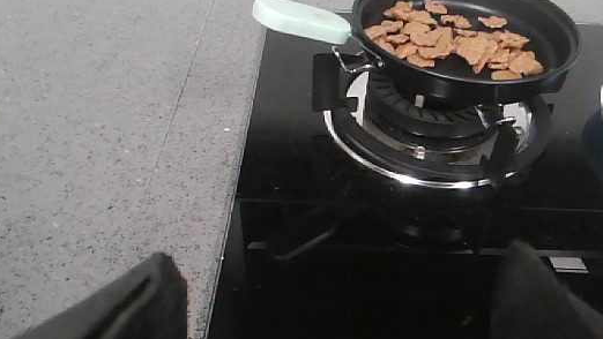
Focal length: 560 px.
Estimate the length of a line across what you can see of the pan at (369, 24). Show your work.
True span ≈ 22.3 cm
Opposite edges: (253, 8), (578, 55)
Span in pixels = sqrt((578 - 253)^2 + (55 - 8)^2) = 328 px
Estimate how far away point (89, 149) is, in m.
0.418
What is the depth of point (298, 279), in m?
0.344
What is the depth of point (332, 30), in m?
0.352
